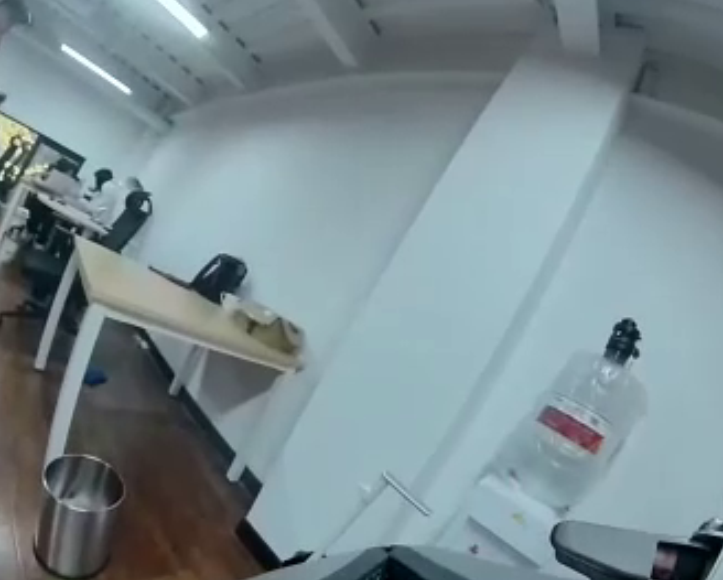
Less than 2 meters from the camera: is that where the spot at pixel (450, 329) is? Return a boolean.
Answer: True
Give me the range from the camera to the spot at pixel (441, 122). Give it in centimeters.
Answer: I'd estimate 186.9 centimeters.
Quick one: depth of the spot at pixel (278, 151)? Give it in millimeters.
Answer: 2698 millimeters.
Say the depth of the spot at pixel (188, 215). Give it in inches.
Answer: About 125.7 inches from the camera.
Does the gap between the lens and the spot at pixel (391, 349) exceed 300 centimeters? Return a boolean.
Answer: False
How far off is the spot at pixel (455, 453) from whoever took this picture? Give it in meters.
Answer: Maybe 1.099 meters.
